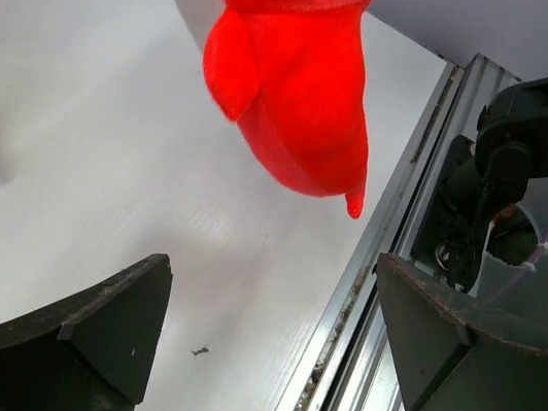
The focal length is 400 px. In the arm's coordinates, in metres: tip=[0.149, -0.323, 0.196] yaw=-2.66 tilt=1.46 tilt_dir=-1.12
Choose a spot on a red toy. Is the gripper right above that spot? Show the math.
Red toy: at (284, 59)
Where the gripper would land: (213, 368)
Error right in the picture: about -0.005 m (as if seen from straight overhead; perspective puts the point's pixel right of the landing spot)
Error up in the picture: about 0.075 m
Picture right, in the arm's axes = (cos(yaw), sin(yaw)) = (cos(-2.66), sin(-2.66)) = (-0.886, -0.463)
Picture up, in the arm's axes = (-sin(yaw), cos(yaw)) = (0.463, -0.886)
Move = error right * picture right + error up * picture up = -0.005 * (-0.886, -0.463) + 0.075 * (0.463, -0.886) = (0.039, -0.064) m
Goal = tip + move = (0.149, -0.323) + (0.039, -0.064) = (0.188, -0.387) m
Length of the move = sqrt(0.039^2 + (-0.064)^2) = 0.075 m
Lined up (within 0.02 m)? 0.075 >= 0.02, so no
